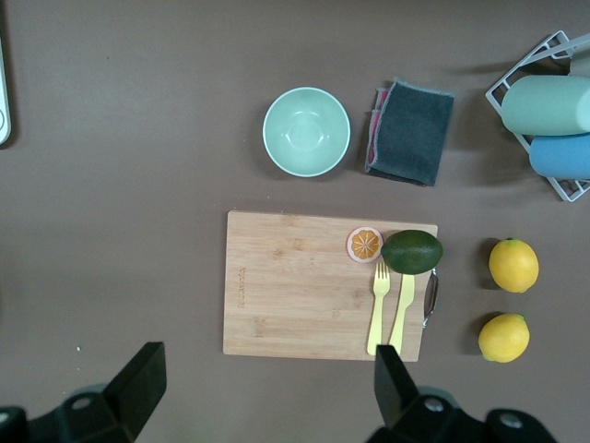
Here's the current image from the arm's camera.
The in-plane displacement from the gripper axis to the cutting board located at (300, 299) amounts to 0.02 m right and 0.11 m down.
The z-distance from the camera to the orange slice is 0.56 m.
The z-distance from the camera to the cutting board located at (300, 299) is 0.58 m.
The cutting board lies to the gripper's right.
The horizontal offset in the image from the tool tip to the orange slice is 0.12 m right.
